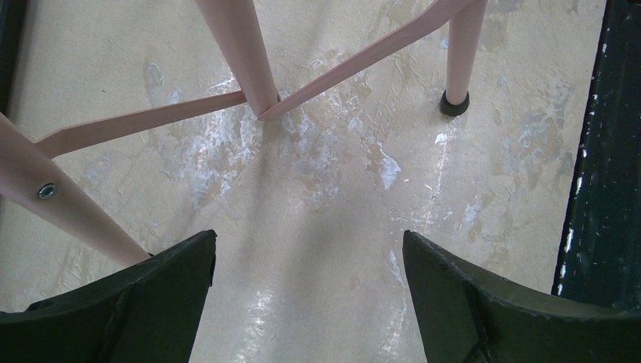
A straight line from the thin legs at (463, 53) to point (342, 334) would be 19.2 centimetres long.
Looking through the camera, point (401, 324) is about 23.1 centimetres away.
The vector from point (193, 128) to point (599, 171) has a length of 31.1 centimetres.
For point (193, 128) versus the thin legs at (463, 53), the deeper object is point (193, 128).
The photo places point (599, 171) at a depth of 24.7 centimetres.
